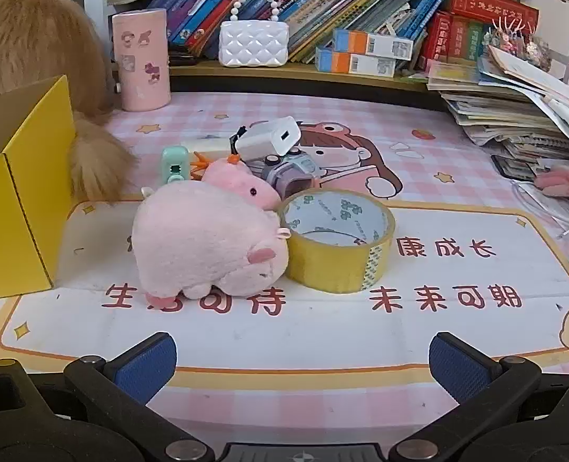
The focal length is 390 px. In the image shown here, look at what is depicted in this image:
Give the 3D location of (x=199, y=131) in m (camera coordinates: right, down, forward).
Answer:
(-0.118, -0.138, 0.524)

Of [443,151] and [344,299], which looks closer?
[344,299]

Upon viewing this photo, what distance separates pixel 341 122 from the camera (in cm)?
58.1

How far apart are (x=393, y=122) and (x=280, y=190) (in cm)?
33.1

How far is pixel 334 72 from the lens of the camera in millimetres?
680

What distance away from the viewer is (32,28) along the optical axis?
1.339ft

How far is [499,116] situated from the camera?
509 mm

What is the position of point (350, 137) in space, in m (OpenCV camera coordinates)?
(0.091, -0.131, 0.533)

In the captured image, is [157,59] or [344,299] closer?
[344,299]

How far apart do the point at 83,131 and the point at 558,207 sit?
616 mm

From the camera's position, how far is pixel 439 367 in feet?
0.382

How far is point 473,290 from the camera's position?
0.972ft

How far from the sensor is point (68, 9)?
1.468ft

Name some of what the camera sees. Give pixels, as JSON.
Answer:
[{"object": "yellow tape roll", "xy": [339, 240]}]

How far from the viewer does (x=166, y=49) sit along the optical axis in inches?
22.27

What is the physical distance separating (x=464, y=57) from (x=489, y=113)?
1.093 feet

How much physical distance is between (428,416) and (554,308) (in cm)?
17.2

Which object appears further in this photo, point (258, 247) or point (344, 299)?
point (344, 299)
